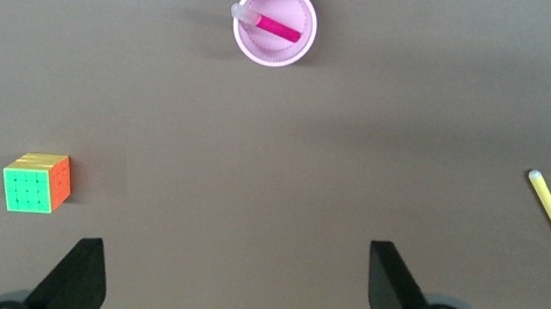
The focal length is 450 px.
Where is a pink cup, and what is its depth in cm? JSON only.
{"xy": [278, 0], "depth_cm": 56.5}
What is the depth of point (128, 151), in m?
0.622
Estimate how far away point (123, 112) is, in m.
0.610
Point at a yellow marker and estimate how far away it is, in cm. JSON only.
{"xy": [536, 179], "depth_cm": 60.9}
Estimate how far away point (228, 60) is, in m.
0.591
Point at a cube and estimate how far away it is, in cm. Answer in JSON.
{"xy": [37, 179], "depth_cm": 57.0}
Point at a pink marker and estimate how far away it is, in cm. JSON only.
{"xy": [244, 14], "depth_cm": 47.2}
